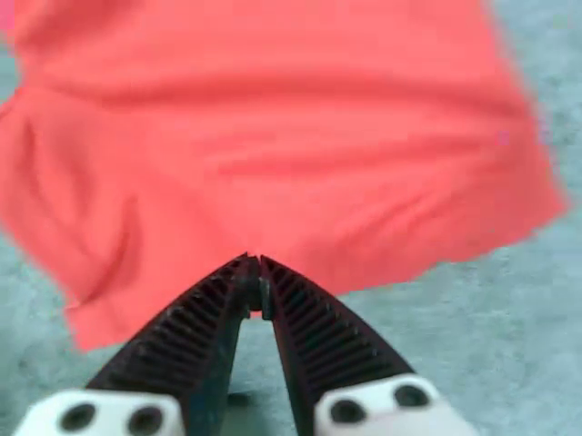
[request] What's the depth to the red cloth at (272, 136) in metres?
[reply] about 0.170 metres
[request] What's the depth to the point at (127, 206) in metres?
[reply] about 0.176 metres
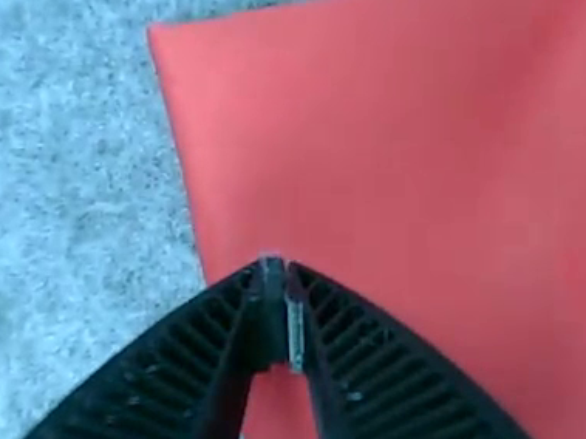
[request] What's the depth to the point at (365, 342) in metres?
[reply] about 0.107 metres
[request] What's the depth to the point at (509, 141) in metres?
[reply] about 0.162 metres
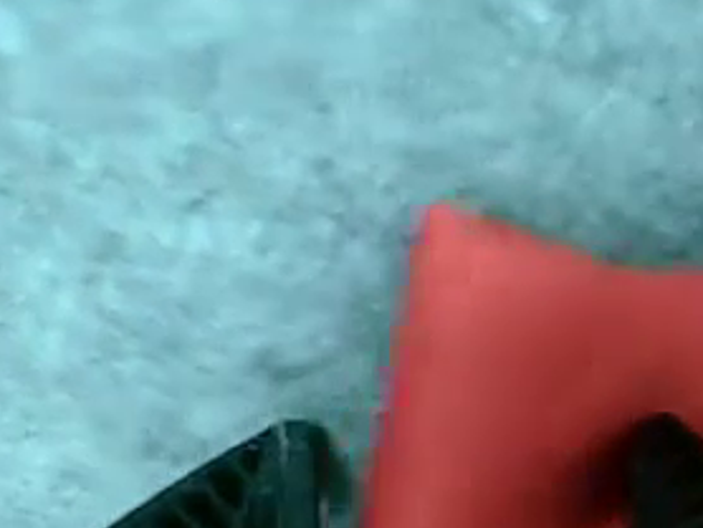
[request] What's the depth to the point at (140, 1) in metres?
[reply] about 0.110 metres
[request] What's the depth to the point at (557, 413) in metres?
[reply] about 0.119 metres
